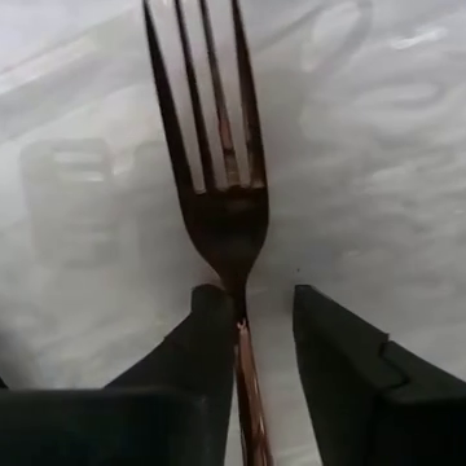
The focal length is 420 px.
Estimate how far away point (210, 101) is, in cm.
8.0
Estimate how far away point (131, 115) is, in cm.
8.1
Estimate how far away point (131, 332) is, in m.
0.099
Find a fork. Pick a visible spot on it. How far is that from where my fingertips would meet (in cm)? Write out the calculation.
Where the fingertips would meet: pixel (270, 310), depth ≈ 11.0 cm
Fork: pixel (223, 211), depth ≈ 8.8 cm
Ahead = object depth - fingertip depth = 8.8 - 11.0 = -2.2 cm
Right of the fingertips ≈ -1.2 cm
Down from the fingertips ≈ -2.4 cm
Total distance = √(ahead² + right² + down²) = √((-2.2)² + (-1.2)² + (-2.4)²) = 3.5 cm
